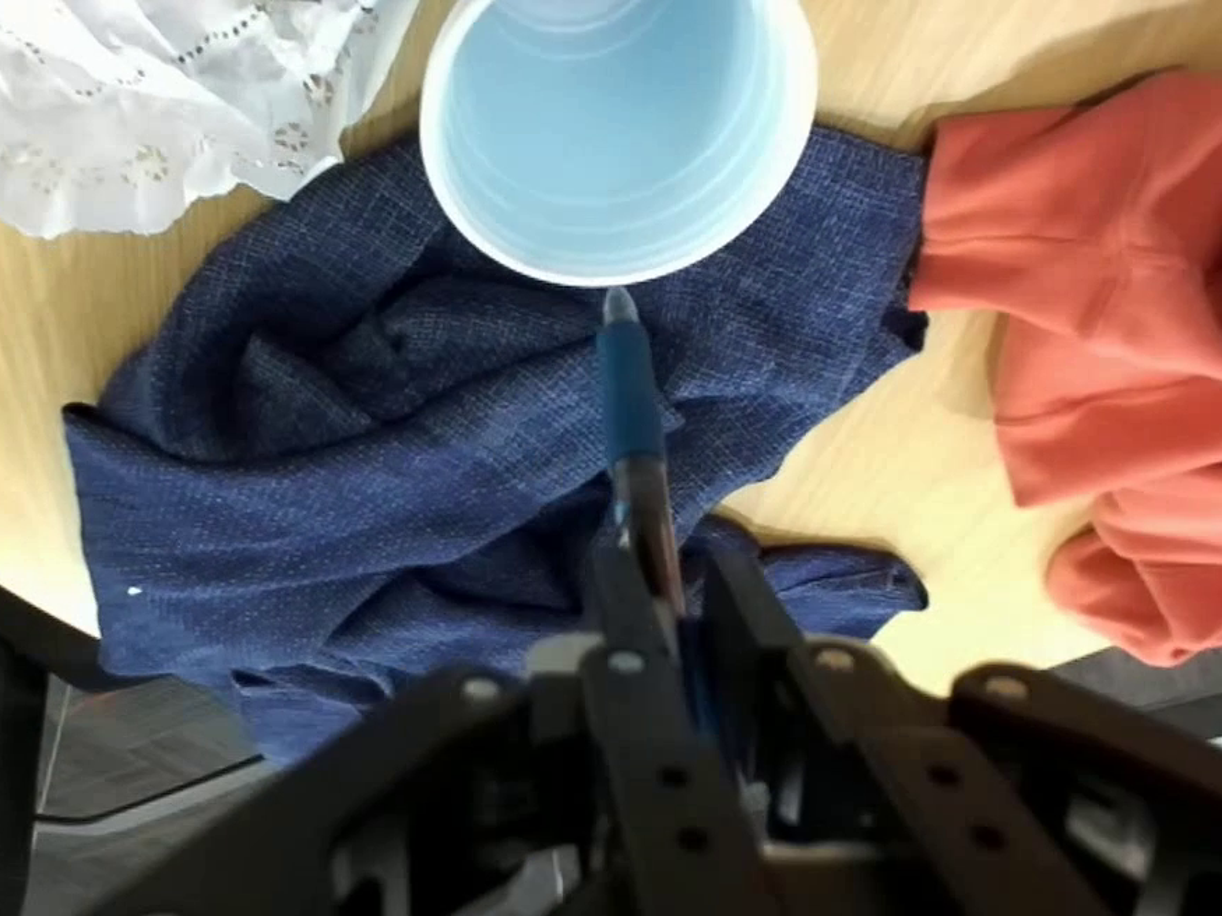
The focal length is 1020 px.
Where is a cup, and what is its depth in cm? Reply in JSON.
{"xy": [619, 109], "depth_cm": 31.7}
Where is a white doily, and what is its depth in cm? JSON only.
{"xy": [78, 113], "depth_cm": 35.4}
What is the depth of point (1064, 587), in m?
0.63
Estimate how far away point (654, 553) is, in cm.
17.0
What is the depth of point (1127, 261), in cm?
39.8
